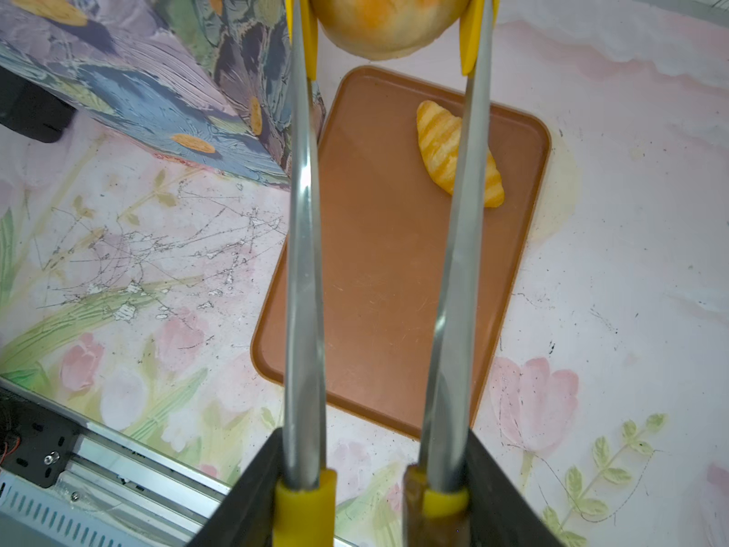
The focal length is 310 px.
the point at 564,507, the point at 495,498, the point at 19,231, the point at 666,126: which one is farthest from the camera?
the point at 19,231

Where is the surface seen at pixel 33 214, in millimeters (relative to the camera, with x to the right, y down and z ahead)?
(-438, -73, 407)

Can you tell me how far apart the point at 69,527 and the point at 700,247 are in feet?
2.64

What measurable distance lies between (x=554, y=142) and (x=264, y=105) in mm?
341

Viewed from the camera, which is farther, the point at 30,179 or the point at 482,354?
the point at 30,179

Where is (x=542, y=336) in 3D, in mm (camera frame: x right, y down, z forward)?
(209, 68, 358)

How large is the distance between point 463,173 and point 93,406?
19.86 inches

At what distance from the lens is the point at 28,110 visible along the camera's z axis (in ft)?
1.20

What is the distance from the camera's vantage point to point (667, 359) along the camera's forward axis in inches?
13.70

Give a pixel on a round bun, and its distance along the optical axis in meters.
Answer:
(388, 28), 0.092 meters

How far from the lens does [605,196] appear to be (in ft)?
1.20

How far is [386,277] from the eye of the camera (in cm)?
36.9

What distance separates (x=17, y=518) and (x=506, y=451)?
0.58 metres

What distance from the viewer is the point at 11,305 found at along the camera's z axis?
0.40 meters

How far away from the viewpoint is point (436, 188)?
0.37 meters

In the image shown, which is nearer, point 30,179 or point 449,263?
point 449,263

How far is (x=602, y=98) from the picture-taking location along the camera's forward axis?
1.225 ft

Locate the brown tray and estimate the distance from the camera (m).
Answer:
(384, 308), 0.366 m

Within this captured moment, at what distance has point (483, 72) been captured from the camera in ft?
0.26
